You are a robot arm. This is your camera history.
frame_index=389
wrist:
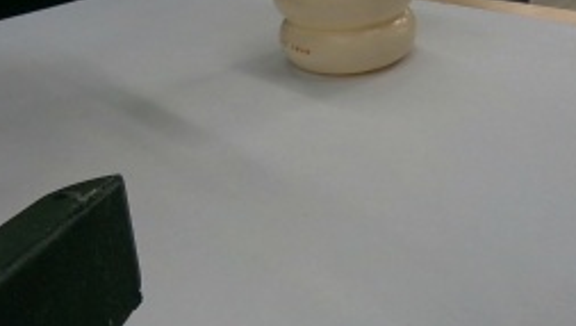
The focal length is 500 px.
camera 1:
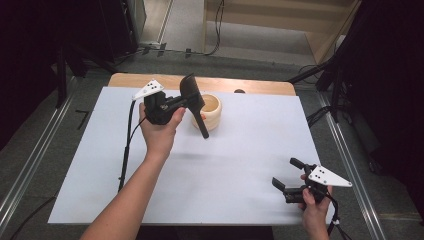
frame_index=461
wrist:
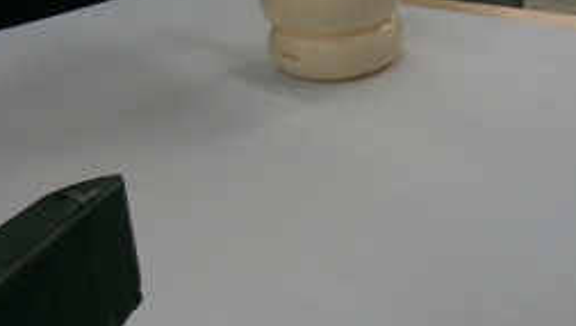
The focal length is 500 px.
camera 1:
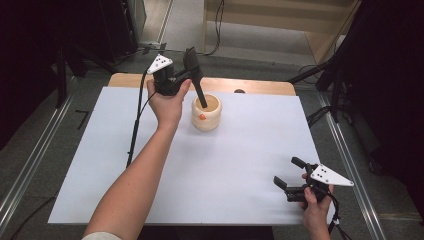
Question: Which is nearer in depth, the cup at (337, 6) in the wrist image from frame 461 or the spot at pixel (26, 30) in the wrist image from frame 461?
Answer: the cup at (337, 6) in the wrist image from frame 461

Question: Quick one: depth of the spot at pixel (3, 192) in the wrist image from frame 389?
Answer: approximately 11.2 in

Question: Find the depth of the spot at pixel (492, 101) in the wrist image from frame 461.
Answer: approximately 11.7 in

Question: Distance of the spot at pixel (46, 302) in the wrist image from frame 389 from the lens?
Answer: approximately 2.7 in

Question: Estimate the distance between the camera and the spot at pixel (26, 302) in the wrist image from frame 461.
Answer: approximately 2.5 in

